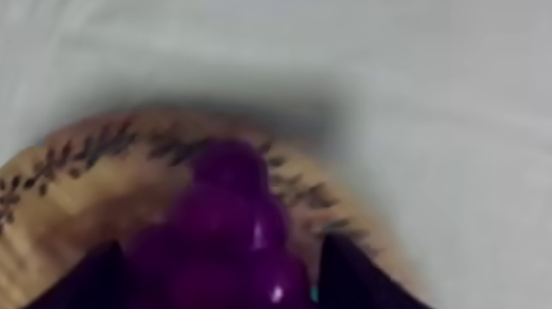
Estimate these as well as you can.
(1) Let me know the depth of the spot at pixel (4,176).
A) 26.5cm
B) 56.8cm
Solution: A
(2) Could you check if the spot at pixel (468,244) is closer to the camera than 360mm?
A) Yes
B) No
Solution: A
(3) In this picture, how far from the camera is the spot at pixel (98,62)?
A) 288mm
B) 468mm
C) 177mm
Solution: A
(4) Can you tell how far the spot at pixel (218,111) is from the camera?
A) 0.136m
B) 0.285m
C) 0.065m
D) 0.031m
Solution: B
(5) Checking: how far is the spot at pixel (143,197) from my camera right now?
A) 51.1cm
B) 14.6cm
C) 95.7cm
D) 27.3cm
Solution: D
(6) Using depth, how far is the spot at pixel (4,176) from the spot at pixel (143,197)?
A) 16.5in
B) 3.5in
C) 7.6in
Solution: B
